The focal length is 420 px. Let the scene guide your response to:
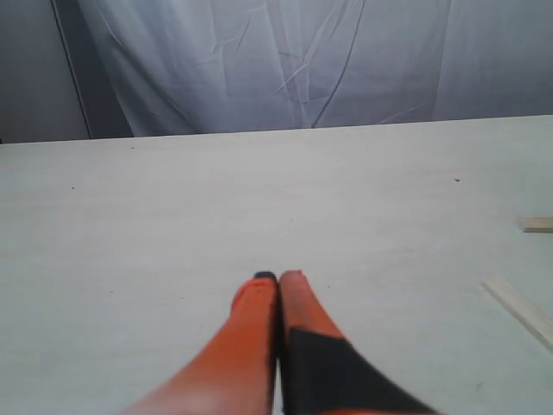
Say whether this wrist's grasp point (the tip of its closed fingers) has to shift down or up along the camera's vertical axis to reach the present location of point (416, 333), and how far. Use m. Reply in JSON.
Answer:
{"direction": "down", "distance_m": 0.081}

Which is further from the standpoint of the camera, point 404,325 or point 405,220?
point 405,220

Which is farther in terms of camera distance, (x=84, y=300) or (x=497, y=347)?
(x=84, y=300)

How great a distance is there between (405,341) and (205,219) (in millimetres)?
248

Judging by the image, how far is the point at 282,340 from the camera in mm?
100

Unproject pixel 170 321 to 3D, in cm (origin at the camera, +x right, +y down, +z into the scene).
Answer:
(-8.6, 10.9, 35.2)

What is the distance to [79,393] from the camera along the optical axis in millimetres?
298

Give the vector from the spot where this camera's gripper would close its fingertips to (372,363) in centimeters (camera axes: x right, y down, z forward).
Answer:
(6.9, 9.5, 19.1)

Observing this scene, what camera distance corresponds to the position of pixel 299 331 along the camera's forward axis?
85 mm

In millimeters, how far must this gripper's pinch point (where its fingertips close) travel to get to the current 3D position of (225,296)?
265

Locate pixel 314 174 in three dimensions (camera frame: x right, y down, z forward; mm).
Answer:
(51, -18, 563)

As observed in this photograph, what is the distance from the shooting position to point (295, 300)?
0.097 meters

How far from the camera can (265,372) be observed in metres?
0.071

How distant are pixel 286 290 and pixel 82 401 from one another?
262mm

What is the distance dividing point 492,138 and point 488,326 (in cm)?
38.8

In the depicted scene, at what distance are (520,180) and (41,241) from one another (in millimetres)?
559

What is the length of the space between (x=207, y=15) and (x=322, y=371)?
75.9cm

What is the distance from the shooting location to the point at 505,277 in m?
0.384

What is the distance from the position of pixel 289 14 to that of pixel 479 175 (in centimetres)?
41.7

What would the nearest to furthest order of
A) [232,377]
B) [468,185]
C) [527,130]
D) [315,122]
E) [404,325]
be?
[232,377] → [404,325] → [468,185] → [527,130] → [315,122]

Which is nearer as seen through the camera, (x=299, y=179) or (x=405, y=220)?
(x=405, y=220)

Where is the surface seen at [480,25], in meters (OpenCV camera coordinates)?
(0.361, -0.286, 0.755)

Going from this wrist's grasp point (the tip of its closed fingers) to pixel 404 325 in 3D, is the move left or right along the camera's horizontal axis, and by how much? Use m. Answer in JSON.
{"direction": "right", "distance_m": 0.101}

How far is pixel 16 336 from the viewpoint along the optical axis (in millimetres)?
343

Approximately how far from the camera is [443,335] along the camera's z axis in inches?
12.99

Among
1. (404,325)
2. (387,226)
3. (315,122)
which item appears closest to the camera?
(404,325)

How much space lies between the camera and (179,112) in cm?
86.7
